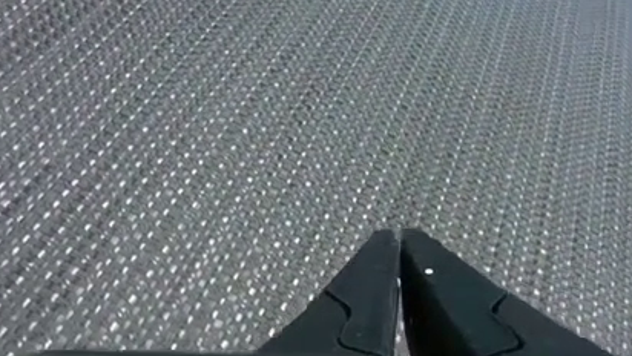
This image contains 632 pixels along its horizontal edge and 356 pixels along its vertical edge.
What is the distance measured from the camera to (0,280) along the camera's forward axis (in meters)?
0.169

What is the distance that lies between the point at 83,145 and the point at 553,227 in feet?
0.709

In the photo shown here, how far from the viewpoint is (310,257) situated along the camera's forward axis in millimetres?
202

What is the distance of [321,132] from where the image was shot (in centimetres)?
23.6

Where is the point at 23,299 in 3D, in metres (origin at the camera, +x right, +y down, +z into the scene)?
(-0.096, 0.040, 0.167)

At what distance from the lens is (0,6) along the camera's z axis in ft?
0.753

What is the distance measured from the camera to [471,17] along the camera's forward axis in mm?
307

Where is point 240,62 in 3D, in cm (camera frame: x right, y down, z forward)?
(-3.8, -5.8, 24.8)

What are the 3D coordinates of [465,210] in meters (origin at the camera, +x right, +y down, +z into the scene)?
(0.071, 0.016, 0.232)

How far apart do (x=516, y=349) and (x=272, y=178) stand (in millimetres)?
166

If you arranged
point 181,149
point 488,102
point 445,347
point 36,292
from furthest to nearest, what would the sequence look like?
point 488,102
point 181,149
point 36,292
point 445,347

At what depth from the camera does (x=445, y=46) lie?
0.287m

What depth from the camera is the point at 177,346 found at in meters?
0.172

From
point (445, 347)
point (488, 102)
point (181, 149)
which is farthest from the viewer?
point (488, 102)

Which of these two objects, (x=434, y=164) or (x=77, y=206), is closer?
(x=77, y=206)

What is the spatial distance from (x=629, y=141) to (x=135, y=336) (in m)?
0.278

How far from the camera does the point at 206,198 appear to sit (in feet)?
0.668

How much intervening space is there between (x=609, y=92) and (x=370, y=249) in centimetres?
27.7

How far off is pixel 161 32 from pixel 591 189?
0.235 meters

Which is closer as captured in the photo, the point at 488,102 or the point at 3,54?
the point at 3,54

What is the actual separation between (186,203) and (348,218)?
2.67 inches

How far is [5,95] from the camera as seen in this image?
0.675 feet

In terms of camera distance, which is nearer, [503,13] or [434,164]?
[434,164]
